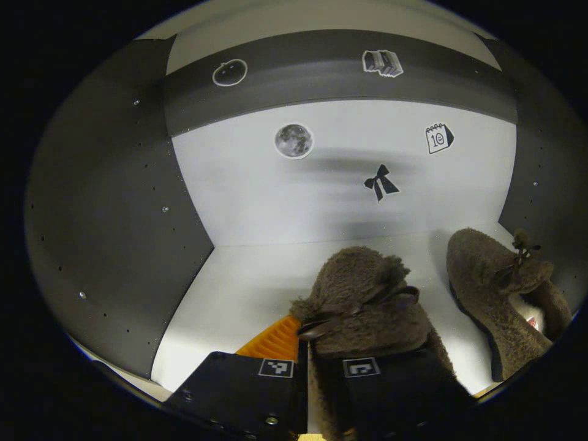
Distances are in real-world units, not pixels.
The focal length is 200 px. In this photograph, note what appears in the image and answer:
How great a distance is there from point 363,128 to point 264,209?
165mm

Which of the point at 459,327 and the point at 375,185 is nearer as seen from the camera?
the point at 459,327

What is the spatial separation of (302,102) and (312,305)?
21.4 centimetres

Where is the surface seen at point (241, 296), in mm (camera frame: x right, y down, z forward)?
(-66, 103, 213)

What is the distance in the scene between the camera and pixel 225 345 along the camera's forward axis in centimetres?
15.3

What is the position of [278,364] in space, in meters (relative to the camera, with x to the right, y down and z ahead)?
(-0.009, 0.068, 0.061)

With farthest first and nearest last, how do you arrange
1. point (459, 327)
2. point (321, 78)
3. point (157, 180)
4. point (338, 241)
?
point (338, 241) → point (157, 180) → point (321, 78) → point (459, 327)

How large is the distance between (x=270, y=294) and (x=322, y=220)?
125 millimetres

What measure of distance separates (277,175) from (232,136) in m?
0.077

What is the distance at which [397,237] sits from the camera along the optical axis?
0.253 metres

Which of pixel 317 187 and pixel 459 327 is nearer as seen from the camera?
pixel 459 327

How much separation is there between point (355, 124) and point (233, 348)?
293mm

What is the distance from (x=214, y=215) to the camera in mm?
270

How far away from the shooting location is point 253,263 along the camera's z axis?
0.867 ft

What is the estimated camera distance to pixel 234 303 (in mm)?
205

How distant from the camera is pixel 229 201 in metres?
0.253

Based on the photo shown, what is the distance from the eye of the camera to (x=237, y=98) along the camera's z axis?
0.571 feet

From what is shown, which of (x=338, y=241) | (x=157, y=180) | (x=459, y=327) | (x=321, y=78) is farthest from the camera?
(x=338, y=241)

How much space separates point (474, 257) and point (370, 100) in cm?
20.7

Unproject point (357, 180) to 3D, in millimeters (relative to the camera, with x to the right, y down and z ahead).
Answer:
(74, -55, 218)

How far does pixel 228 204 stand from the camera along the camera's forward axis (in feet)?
0.841

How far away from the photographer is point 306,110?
7.01 inches
